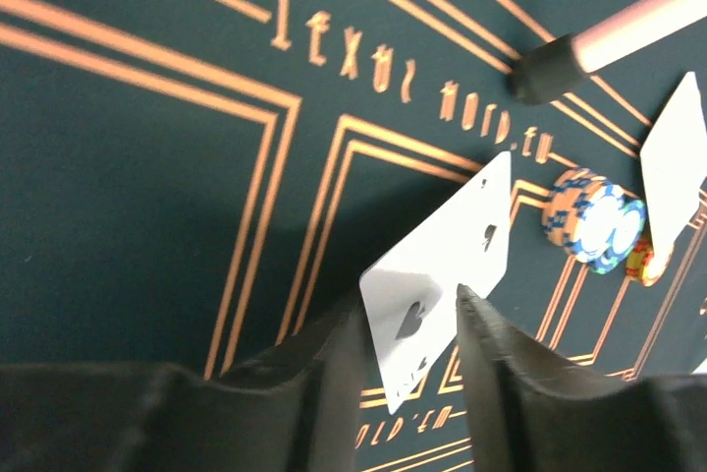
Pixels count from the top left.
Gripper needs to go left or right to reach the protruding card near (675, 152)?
right
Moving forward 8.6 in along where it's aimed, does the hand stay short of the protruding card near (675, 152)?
no
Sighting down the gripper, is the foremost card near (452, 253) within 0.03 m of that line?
yes
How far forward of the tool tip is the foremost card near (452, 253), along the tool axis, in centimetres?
Something like 1.9 cm.
